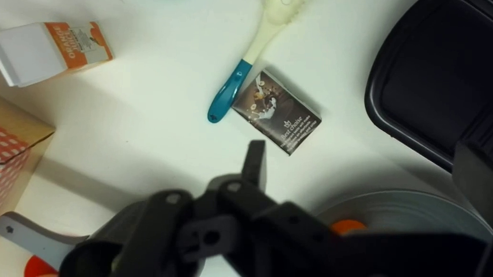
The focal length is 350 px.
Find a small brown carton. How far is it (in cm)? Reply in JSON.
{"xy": [277, 113], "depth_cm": 32.8}
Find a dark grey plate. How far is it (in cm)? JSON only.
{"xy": [413, 203], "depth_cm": 35.4}
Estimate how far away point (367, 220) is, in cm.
36.7
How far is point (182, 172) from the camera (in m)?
0.368
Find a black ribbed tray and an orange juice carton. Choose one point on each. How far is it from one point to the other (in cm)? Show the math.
Black ribbed tray: pixel (441, 68), depth ≈ 32.5 cm
Orange juice carton: pixel (57, 52), depth ≈ 25.6 cm
Gap in the image plane ≈ 31.2 cm
Depth gap = 32.5 − 25.6 = 6.9 cm
Straight-line distance = √(gap in the image plane² + depth gap²) = √(31.2² + 6.9²) = 32.0 cm
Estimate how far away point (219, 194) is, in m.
0.112
